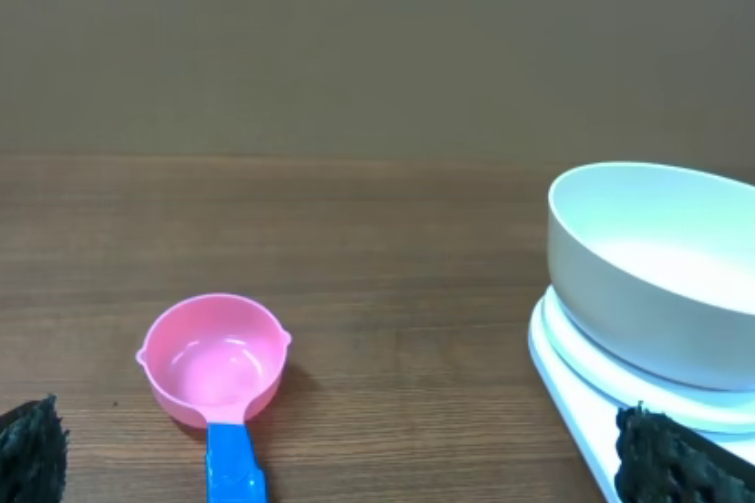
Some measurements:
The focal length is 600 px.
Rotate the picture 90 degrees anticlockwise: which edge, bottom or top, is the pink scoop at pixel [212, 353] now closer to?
bottom
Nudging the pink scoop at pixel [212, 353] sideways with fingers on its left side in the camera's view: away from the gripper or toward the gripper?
toward the gripper
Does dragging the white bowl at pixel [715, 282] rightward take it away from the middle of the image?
yes
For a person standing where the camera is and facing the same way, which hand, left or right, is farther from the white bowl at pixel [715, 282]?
left
